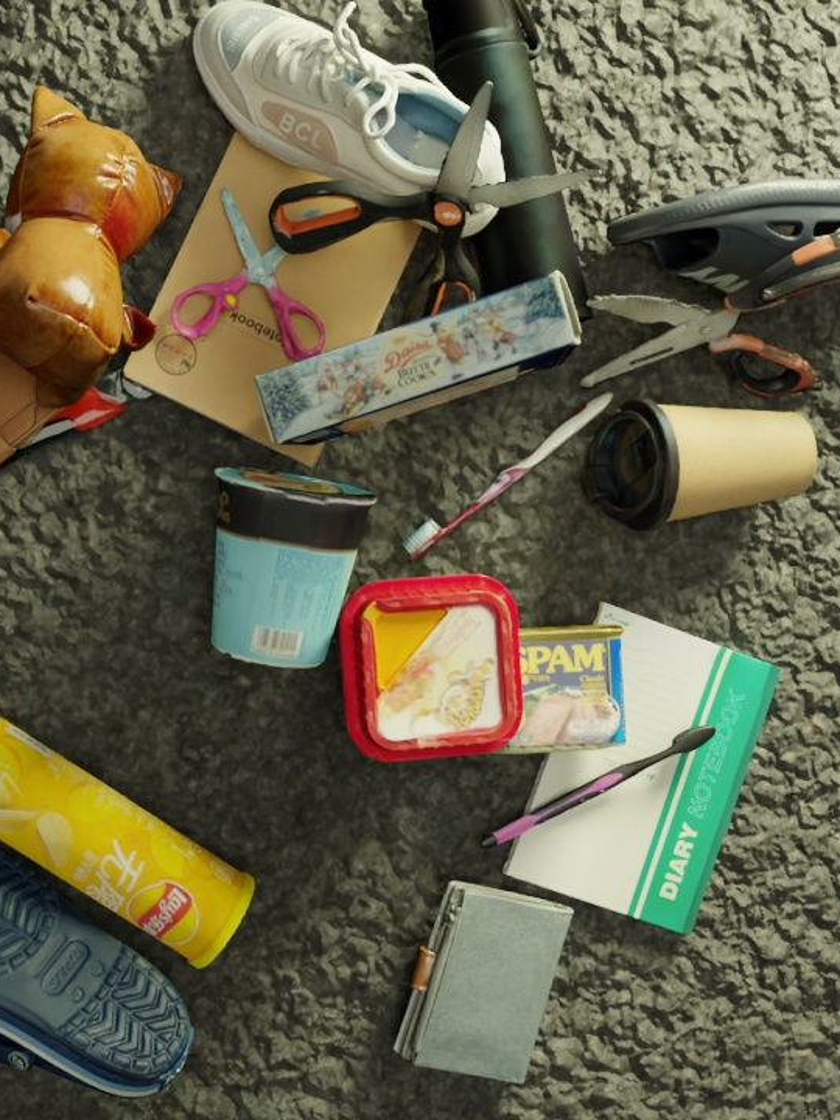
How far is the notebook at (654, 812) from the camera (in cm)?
103.7
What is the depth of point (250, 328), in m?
0.980
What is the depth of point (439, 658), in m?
0.897
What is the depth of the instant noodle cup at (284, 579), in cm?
95.8
